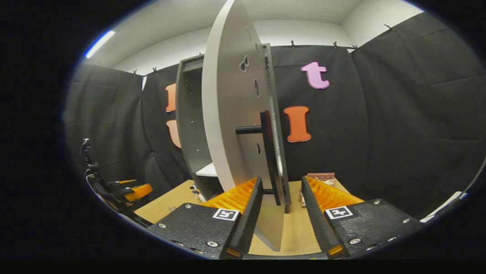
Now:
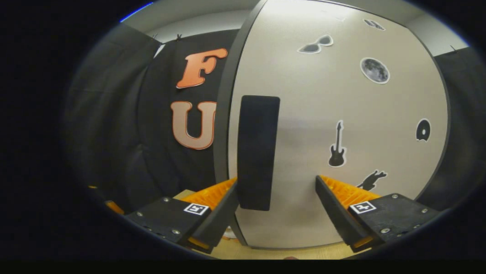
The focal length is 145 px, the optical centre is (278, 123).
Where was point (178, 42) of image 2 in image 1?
[156, 74]
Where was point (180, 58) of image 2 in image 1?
[162, 89]
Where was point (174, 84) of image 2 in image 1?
[164, 109]
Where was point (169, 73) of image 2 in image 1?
[158, 101]
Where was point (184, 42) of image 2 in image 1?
[160, 74]
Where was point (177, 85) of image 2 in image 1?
[166, 110]
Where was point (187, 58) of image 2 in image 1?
[166, 89]
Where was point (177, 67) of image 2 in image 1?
[162, 96]
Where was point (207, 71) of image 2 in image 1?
hidden
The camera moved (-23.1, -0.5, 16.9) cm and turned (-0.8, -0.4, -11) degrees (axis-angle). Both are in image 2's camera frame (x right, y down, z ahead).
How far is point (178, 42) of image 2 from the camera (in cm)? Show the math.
Match in image 1: (156, 74)
Lens distortion: too large to triangulate
Depth ≈ 84.8 cm
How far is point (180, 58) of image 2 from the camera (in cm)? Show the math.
Match in image 1: (162, 89)
Lens distortion: too large to triangulate
Depth ≈ 84.3 cm
